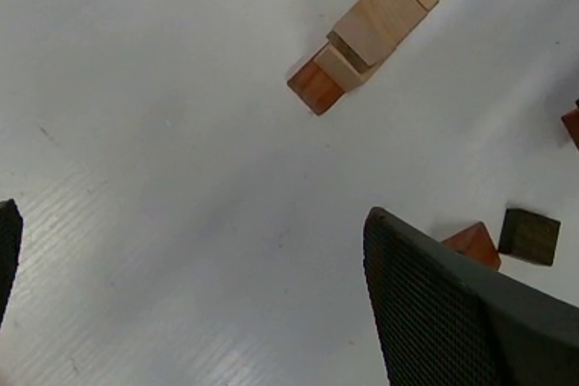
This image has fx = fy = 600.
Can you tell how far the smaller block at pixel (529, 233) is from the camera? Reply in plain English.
Its depth is about 37.0 cm.

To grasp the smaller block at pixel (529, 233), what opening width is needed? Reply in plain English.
Looks like 3.3 cm.

